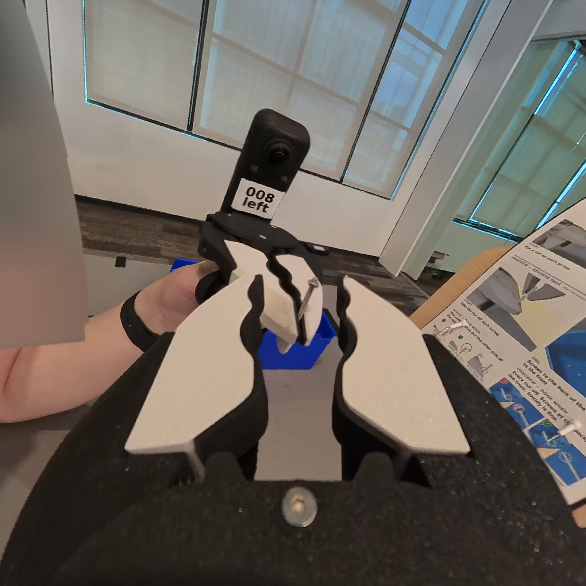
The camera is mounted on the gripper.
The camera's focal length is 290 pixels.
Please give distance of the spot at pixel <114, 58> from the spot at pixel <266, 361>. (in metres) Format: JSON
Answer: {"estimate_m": 2.70}
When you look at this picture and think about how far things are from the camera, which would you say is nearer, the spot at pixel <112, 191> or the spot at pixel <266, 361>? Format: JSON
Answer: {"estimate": "spot at pixel <266, 361>"}
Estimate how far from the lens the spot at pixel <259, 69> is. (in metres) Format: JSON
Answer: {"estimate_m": 2.48}
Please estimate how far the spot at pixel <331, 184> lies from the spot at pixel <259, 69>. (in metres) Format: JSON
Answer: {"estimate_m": 1.15}
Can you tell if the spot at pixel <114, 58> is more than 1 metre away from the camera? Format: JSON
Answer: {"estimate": true}
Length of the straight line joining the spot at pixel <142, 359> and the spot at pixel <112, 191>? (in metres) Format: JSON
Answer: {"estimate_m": 3.00}
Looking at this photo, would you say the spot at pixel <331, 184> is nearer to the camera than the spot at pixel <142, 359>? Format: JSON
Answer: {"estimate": false}
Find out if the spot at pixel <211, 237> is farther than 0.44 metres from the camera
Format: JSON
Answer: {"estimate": false}
